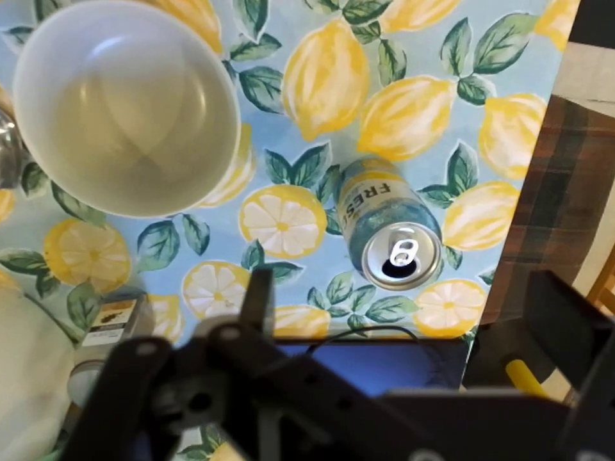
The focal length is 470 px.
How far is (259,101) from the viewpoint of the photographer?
379 millimetres

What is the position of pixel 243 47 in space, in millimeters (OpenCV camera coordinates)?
(-49, -140, 360)

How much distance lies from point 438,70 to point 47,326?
16.13 inches

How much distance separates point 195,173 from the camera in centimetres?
36.4

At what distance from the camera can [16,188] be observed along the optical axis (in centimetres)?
39.6

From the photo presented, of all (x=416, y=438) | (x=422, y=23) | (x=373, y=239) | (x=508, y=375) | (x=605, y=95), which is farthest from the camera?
(x=508, y=375)

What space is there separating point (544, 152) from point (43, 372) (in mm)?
734

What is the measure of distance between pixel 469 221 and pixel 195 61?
27.7cm

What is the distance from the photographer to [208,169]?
354 millimetres

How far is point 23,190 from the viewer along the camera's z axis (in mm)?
397

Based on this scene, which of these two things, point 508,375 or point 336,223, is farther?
point 508,375

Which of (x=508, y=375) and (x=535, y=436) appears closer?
(x=535, y=436)

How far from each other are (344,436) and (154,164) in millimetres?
343

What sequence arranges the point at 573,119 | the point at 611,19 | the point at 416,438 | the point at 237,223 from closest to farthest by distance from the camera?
1. the point at 416,438
2. the point at 237,223
3. the point at 573,119
4. the point at 611,19

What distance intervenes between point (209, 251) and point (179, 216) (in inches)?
1.68

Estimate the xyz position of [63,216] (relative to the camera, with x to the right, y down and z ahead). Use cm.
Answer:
(-21.1, -1.2, 41.0)

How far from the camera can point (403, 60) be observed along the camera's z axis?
1.221ft

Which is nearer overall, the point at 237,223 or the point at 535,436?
the point at 535,436

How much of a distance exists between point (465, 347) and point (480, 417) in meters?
0.442

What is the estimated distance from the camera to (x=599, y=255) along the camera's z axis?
2.802ft

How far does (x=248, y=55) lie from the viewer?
36.3 cm

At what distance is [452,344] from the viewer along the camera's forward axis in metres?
0.496

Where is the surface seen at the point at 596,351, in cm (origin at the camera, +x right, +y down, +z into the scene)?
(7.6, 3.2, 12.2)
